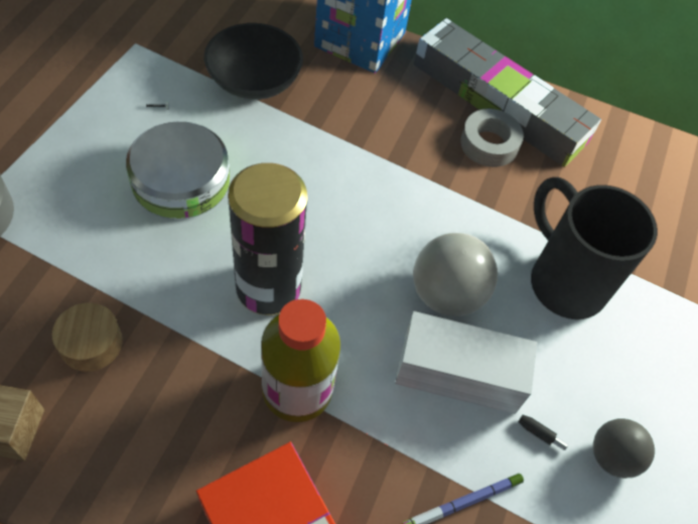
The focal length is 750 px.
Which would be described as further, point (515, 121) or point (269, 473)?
point (515, 121)

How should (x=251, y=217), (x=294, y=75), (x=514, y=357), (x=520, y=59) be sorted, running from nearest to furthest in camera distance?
(x=251, y=217), (x=514, y=357), (x=294, y=75), (x=520, y=59)

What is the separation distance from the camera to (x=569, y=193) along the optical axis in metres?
0.590

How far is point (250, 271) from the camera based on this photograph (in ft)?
1.789

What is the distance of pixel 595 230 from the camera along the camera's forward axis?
0.624m

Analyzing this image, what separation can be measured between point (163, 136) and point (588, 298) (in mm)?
376

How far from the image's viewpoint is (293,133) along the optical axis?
703 millimetres

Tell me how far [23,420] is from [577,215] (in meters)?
0.441

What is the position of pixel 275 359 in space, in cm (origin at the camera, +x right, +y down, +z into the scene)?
(-4.8, 6.3, 48.9)

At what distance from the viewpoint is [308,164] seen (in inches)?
26.99

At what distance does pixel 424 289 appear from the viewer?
581 mm

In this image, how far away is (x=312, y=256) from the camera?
2.083 feet

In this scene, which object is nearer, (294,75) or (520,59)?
(294,75)

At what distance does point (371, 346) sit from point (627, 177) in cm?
30.8

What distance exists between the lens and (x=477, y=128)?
2.339 ft

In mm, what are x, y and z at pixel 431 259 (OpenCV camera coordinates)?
(63, -2, 576)

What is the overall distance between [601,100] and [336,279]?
538 millimetres
